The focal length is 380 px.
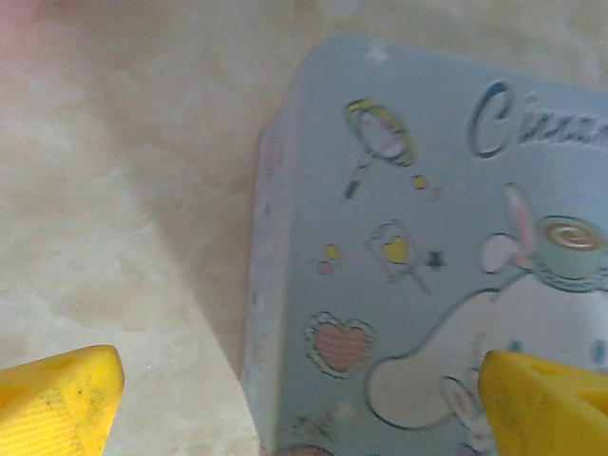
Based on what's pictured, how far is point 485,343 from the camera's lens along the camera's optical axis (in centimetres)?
10.8

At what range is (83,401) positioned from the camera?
0.258 ft

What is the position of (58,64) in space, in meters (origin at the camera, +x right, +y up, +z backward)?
(-0.091, 0.064, -0.140)

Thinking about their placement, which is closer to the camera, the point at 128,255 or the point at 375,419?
the point at 375,419

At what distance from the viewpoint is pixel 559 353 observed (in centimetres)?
11.7

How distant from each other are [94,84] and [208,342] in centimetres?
11.3

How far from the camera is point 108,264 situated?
14.7cm

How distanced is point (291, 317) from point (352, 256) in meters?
0.02

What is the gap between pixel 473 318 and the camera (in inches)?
4.20

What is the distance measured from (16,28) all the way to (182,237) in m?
0.10

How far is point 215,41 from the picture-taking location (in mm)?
156

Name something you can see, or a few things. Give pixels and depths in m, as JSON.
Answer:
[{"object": "tin", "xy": [427, 237], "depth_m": 0.102}]

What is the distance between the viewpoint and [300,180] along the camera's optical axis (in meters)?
0.09

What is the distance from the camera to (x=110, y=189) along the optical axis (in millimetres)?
146

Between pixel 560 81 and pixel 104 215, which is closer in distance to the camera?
pixel 104 215

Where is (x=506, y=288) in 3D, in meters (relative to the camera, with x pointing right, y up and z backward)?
(0.062, -0.017, -0.110)

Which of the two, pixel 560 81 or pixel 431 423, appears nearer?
pixel 431 423

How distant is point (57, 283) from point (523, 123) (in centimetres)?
17.1
